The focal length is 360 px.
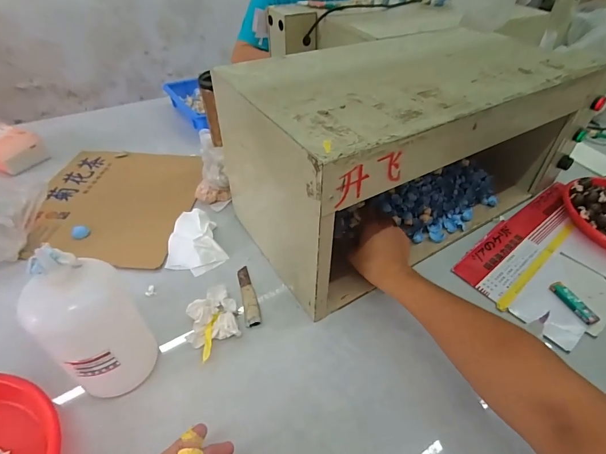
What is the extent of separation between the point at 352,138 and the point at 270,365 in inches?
12.26

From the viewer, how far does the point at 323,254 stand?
1.441 feet

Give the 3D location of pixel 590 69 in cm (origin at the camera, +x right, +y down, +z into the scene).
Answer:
(47.5, -26.0, 55.2)

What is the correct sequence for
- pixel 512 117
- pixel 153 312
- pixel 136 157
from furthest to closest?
pixel 136 157 > pixel 153 312 > pixel 512 117

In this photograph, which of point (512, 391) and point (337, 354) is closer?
point (512, 391)

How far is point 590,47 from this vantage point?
97.4cm

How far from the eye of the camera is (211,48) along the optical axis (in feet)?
6.733

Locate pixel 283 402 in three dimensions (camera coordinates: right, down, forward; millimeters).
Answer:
(-22, 215, 441)

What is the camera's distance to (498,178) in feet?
2.463

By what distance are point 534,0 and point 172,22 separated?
67.08 inches

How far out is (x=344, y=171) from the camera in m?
0.373

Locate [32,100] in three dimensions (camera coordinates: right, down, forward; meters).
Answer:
(-1.257, -0.596, 1.794)

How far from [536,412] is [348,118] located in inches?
14.29

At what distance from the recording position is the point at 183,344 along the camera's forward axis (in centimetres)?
49.9

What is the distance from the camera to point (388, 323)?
0.531 m

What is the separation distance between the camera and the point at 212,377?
1.538ft

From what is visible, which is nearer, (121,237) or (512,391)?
(512,391)

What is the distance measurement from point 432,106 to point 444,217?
0.908ft

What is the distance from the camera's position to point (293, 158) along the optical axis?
394mm

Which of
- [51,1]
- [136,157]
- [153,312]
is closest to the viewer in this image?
[153,312]

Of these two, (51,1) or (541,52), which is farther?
(51,1)

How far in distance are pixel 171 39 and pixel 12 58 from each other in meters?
0.697

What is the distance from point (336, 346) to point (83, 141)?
2.764 ft
